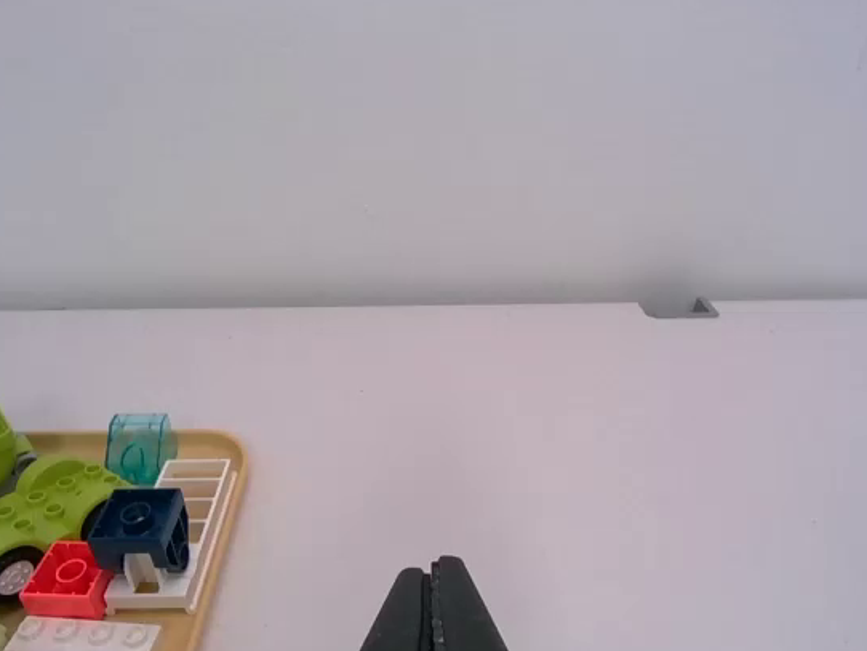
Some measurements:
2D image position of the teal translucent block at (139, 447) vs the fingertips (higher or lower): higher
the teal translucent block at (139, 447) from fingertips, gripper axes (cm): left: 17.2, down: 13.1, forward: 24.1
